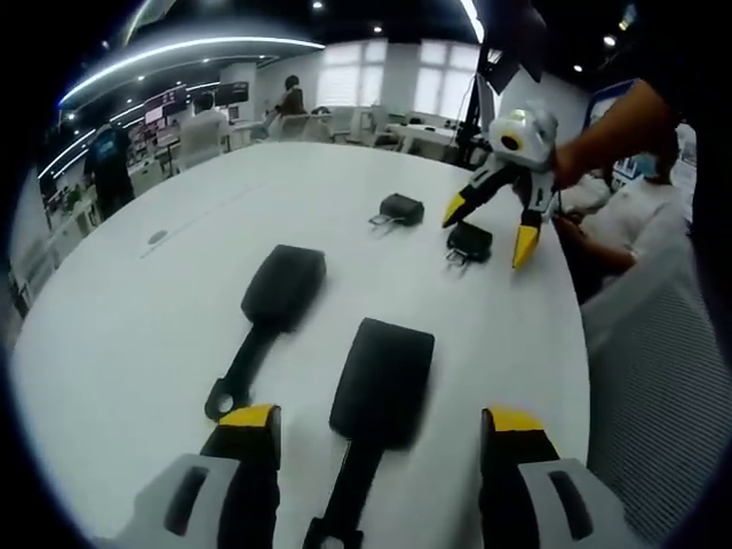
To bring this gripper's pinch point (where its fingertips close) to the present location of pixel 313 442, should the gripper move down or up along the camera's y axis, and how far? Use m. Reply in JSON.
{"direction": "down", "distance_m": 0.030}

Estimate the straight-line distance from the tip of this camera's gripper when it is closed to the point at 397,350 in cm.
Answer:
3.8

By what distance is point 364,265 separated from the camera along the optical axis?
246 millimetres

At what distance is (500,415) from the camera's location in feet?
0.306

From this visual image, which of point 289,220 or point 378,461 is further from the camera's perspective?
point 289,220

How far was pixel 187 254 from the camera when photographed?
245 mm

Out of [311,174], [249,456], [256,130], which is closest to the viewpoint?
[249,456]

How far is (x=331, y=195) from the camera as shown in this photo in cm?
38.0

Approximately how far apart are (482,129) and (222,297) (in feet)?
2.536

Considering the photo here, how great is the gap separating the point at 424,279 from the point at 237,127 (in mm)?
4006

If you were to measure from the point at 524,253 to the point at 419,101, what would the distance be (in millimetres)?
4556

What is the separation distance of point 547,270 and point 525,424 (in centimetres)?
27.5

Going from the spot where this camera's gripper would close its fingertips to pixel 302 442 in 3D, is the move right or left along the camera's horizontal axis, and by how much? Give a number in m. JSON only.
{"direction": "left", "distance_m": 0.049}

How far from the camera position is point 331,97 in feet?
12.095

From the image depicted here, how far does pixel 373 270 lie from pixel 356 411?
5.97 inches

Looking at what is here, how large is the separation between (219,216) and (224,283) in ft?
0.610

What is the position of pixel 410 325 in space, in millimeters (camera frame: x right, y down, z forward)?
(27, 24, 196)

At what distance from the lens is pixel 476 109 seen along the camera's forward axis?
0.606m

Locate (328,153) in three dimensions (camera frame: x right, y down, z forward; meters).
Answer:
(-0.146, -0.429, 0.637)

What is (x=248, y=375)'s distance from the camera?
0.149 m

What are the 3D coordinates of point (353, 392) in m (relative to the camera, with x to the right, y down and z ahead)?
(-0.012, 0.052, 0.123)

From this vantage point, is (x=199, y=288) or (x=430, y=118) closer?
(x=199, y=288)

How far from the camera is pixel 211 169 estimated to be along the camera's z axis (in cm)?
56.3

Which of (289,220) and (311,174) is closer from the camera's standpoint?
(289,220)

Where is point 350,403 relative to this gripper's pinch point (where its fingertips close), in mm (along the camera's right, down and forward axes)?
(-18, -1, 5)

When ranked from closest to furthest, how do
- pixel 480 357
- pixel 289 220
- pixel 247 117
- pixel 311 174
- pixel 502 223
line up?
pixel 480 357, pixel 289 220, pixel 502 223, pixel 311 174, pixel 247 117

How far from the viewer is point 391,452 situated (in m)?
0.124
